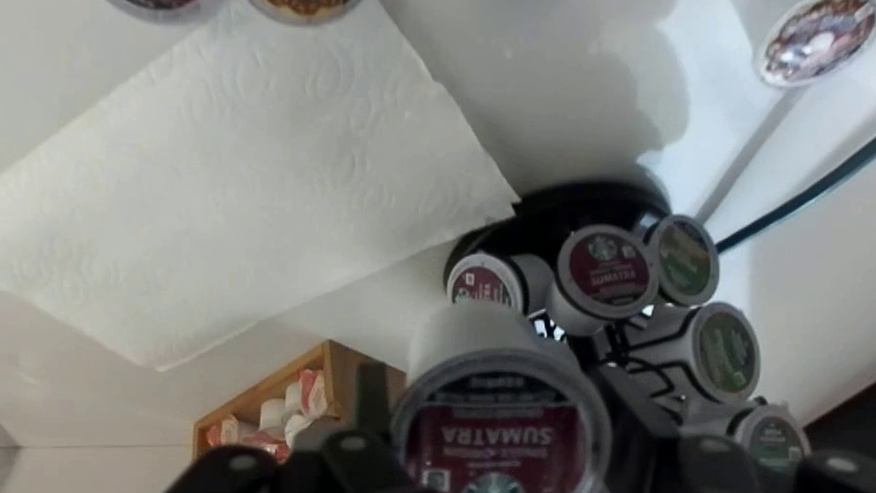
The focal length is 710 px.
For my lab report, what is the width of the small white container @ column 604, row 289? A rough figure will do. 5cm.
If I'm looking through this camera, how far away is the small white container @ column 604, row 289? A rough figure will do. 34cm.
